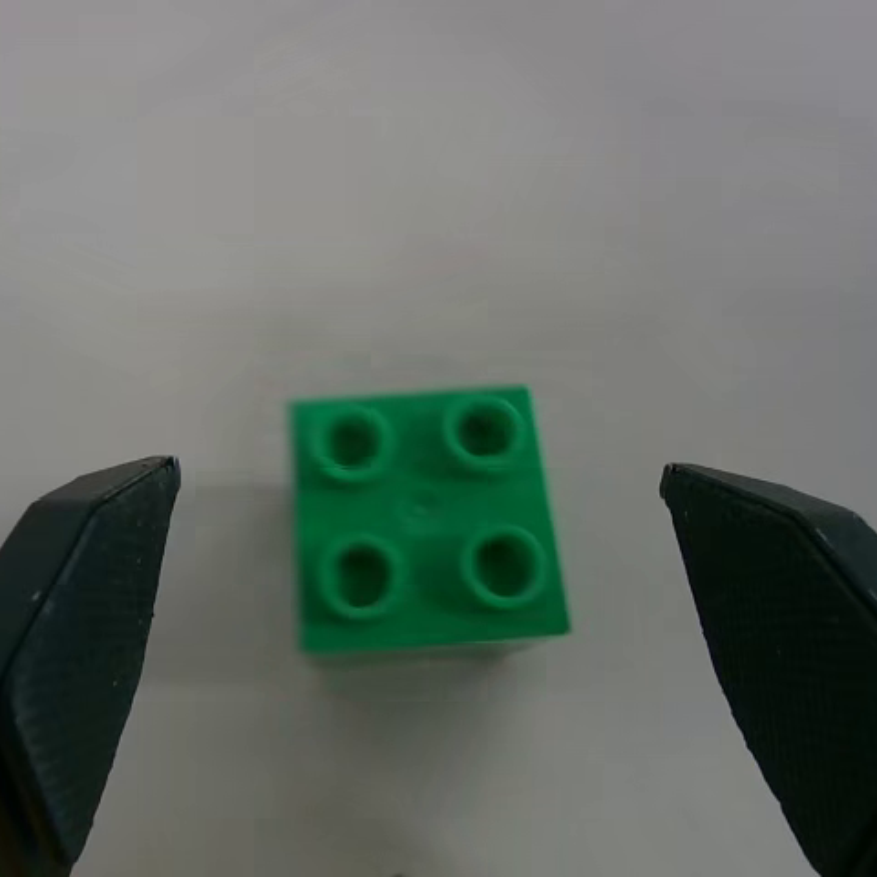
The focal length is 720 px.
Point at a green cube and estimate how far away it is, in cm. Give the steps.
Position in the image: (426, 521)
Edges: (294, 529), (549, 511)
Size in pixels = sqrt((549 - 294)^2 + (529 - 511)^2) = 256 px
True size ≈ 3.5 cm
Distance = focal length * true size / size in pixels = 720 * 3.5 / 256 = 9.8 cm
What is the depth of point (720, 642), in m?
0.086
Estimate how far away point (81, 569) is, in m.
0.068
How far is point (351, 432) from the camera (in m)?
0.106
